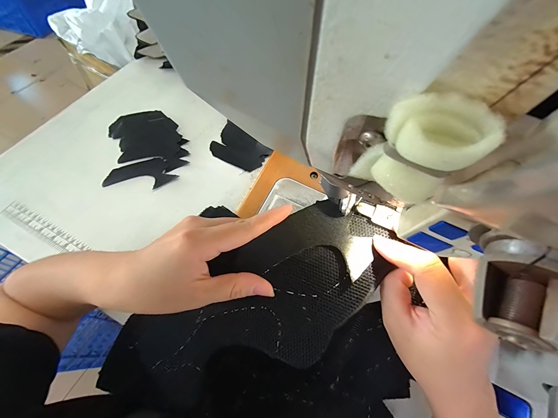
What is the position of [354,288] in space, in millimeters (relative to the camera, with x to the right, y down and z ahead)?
(55, 58, 190)

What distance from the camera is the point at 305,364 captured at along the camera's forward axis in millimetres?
183

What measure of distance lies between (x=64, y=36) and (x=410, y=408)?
1252 millimetres

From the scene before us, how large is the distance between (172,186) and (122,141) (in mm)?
140

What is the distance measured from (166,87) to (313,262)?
51.7 cm

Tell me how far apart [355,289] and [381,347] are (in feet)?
0.216

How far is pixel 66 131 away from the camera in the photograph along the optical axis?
0.471 m

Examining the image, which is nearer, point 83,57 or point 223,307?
point 223,307

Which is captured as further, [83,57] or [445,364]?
[83,57]

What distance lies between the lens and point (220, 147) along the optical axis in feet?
1.563

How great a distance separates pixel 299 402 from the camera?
0.248 m

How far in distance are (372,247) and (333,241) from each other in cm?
2.9

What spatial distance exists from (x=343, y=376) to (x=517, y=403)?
0.263m

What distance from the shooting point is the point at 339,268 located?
19.5 centimetres

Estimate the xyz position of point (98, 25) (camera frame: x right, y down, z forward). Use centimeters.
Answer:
(-53.4, -54.2, 76.3)

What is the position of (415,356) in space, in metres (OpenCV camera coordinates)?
(0.091, 0.099, 0.173)

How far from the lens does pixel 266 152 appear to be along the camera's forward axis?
46.5cm

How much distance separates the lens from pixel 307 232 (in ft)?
0.665

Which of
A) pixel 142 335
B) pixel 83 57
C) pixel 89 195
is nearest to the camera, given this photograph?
pixel 142 335

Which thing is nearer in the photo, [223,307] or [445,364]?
[445,364]

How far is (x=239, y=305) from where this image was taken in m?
0.200

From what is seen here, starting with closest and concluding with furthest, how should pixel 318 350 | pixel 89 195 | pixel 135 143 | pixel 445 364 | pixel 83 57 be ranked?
pixel 445 364
pixel 318 350
pixel 89 195
pixel 135 143
pixel 83 57

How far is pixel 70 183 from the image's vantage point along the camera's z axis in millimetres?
428
